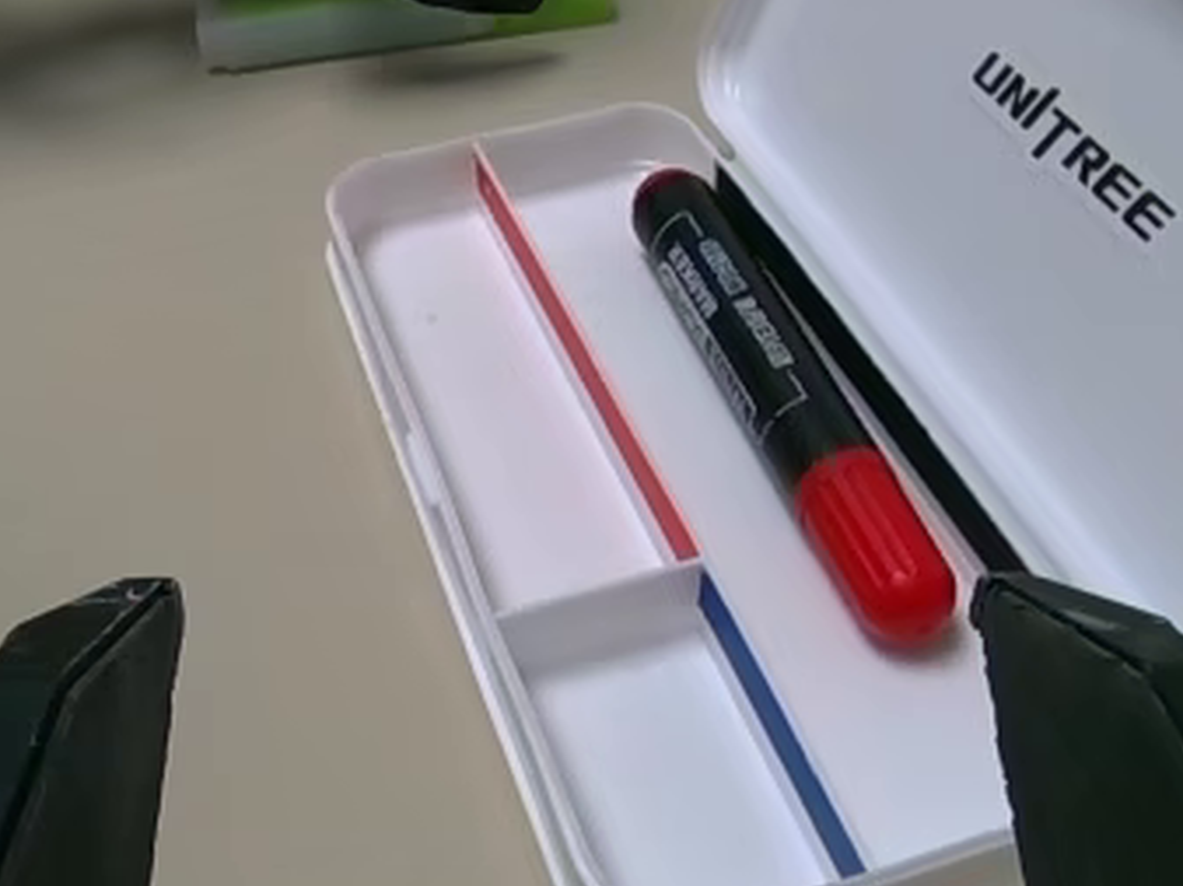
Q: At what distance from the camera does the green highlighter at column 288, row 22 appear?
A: The camera is 36.4cm from the green highlighter at column 288, row 22.
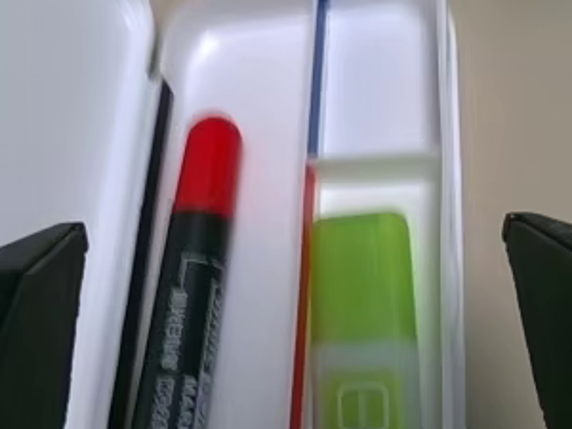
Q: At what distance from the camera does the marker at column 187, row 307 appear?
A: The camera is 19.4cm from the marker at column 187, row 307.
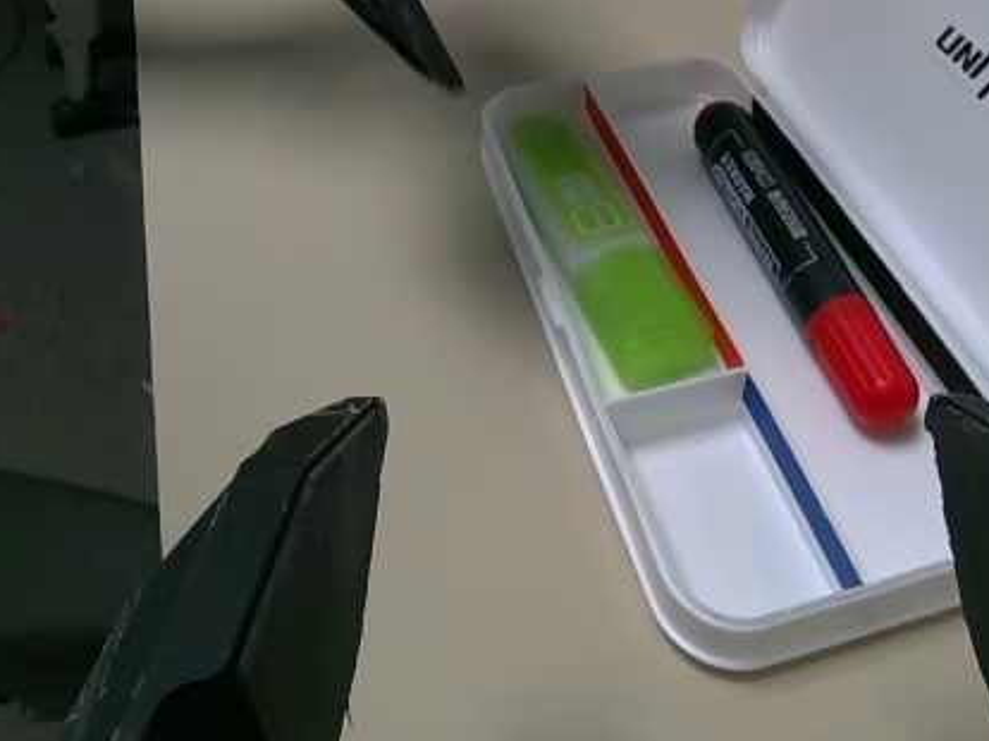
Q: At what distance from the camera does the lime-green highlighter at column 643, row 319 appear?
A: The camera is 23.4cm from the lime-green highlighter at column 643, row 319.
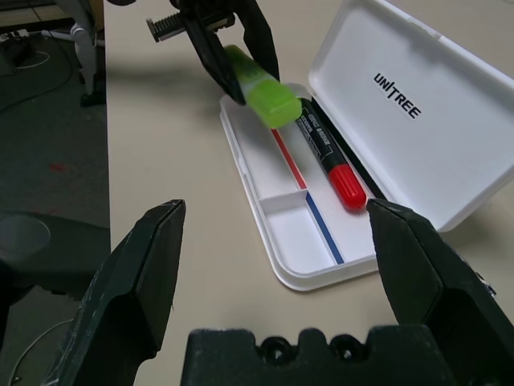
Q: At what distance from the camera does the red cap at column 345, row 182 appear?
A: The camera is 22.0cm from the red cap at column 345, row 182.
